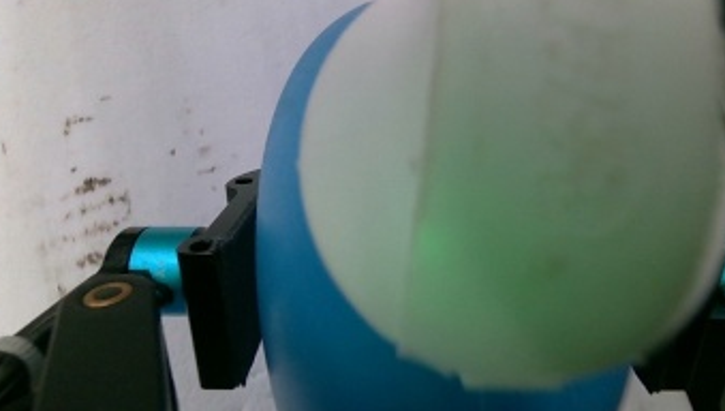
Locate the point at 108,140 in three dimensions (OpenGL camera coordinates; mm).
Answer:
(-124, 32, -230)

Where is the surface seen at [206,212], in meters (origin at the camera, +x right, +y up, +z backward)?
(-0.074, -0.003, -0.223)

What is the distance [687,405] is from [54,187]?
1.028 feet

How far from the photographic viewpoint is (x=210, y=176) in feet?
0.744

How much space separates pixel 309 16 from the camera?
0.242 m

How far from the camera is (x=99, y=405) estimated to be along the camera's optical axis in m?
0.055

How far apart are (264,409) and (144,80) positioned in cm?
16.9

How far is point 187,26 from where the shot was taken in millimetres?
241

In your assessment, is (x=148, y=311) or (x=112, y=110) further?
(x=112, y=110)

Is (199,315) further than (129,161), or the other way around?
(129,161)

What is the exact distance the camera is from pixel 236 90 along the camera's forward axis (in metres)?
0.235

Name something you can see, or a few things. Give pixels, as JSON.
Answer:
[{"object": "cap", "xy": [531, 150]}]

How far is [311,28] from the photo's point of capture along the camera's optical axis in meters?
0.240

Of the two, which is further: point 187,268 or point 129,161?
point 129,161

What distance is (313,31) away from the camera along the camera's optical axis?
24.0 centimetres

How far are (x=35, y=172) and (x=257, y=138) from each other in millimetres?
107

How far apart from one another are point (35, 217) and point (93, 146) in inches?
1.63

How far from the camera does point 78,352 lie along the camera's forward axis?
0.063m
